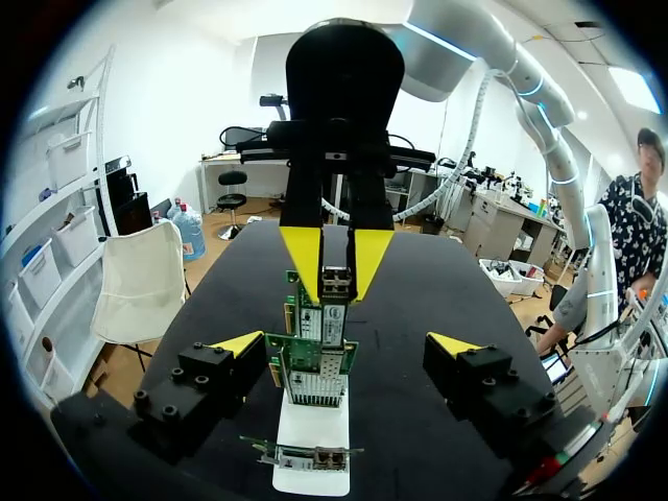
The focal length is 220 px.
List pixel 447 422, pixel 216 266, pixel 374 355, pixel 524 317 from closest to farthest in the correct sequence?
pixel 447 422 → pixel 374 355 → pixel 216 266 → pixel 524 317

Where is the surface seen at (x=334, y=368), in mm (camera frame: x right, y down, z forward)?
(-7, 87, 152)

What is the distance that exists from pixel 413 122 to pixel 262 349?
10.268 feet

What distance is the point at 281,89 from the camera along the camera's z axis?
2241mm

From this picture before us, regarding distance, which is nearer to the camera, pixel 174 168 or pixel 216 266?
pixel 216 266

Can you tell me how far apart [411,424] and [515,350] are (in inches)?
10.28

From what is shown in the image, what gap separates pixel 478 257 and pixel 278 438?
2072 millimetres

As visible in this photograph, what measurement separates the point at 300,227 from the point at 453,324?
353 millimetres

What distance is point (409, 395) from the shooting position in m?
0.241

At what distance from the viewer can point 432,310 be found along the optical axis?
1.275 ft

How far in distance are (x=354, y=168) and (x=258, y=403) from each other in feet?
0.908

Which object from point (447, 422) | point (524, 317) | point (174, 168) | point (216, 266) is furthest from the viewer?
point (174, 168)

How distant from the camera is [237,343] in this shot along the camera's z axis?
0.281 feet

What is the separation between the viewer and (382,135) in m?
0.150

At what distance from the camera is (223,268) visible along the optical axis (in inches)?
16.68

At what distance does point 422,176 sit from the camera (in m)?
2.560

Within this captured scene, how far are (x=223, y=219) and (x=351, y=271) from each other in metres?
2.752

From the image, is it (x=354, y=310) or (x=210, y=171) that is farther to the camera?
(x=210, y=171)

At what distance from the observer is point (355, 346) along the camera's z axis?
0.483ft

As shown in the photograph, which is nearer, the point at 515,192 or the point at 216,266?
the point at 216,266

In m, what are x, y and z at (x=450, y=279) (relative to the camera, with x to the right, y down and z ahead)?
(0.255, 0.057, 0.483)

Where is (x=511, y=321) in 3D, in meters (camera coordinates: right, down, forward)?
(0.367, 0.146, 0.361)

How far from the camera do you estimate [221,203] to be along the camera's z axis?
6.074 ft
